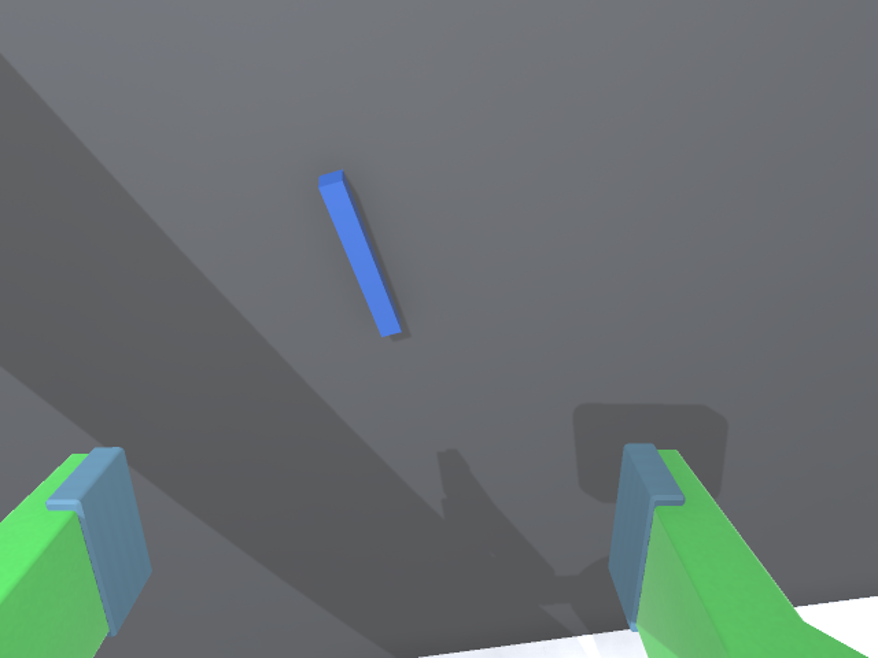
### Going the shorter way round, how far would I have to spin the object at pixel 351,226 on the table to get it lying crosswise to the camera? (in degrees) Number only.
76

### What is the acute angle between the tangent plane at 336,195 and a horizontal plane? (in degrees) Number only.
0

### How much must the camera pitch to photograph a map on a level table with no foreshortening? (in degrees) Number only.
41

